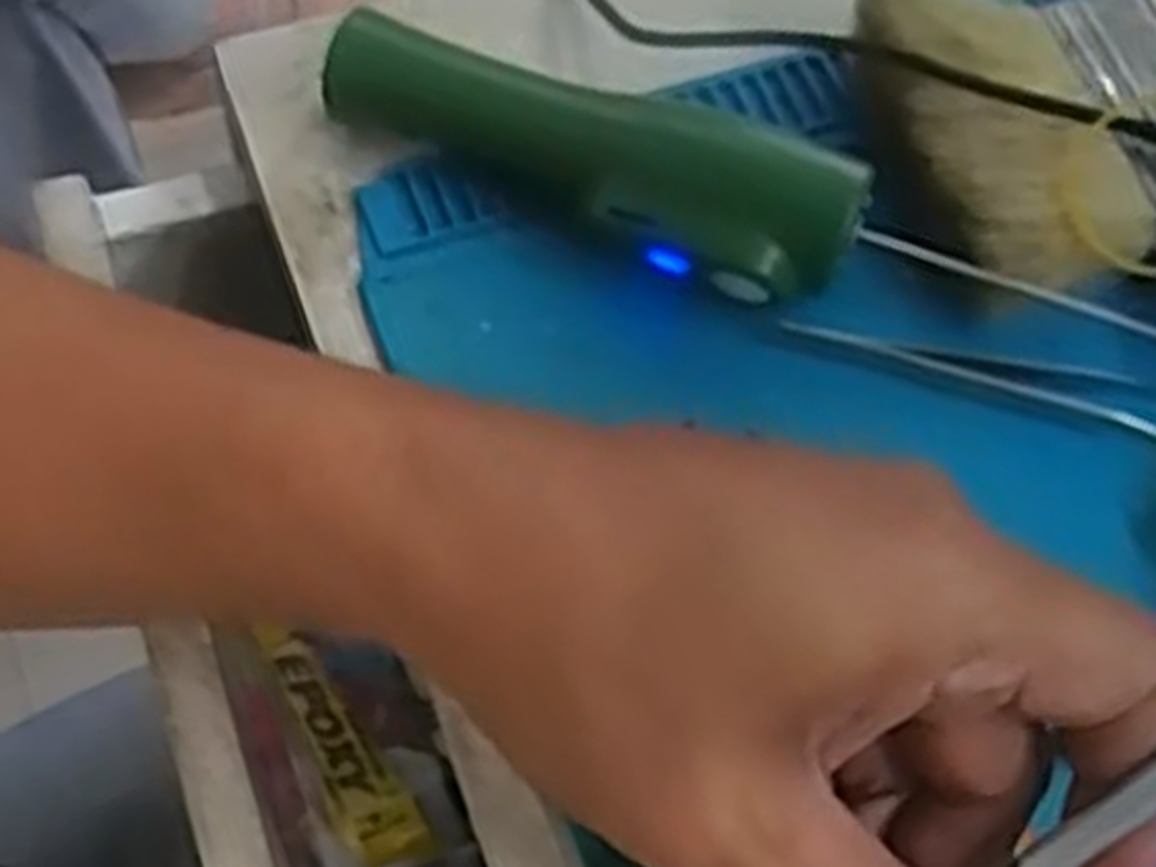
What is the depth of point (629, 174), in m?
0.371
